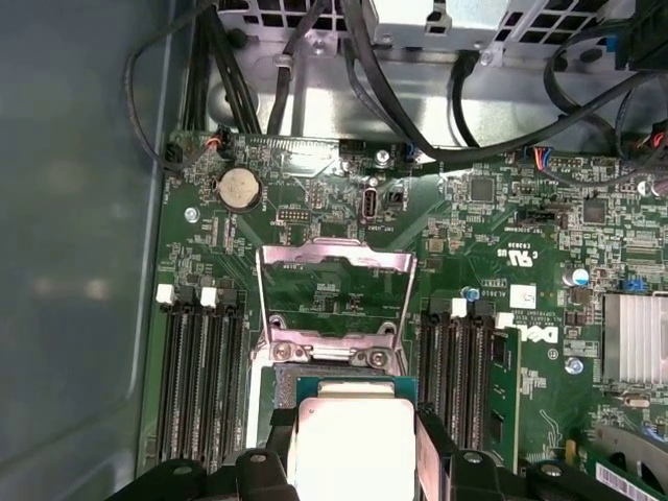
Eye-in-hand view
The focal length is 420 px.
What distance separates point (332, 209) from the camera? 8.3 inches
Tell me the distance from the camera to the thin silver cpu cover at pixel (337, 255). 8.1 inches
In three-dimensional space, how far apart are the thin silver cpu cover at pixel (337, 255) and point (649, 66)? 6.0 inches
Range to point (605, 110)? 8.5 inches
